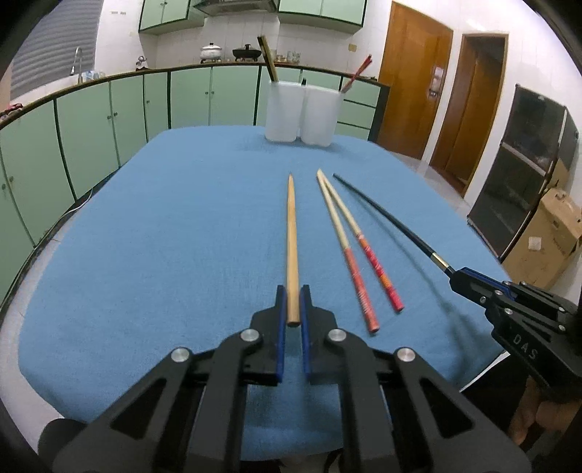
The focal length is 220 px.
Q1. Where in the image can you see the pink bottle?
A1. I can't find the pink bottle in this picture.

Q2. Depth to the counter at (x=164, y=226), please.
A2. 19.3 centimetres

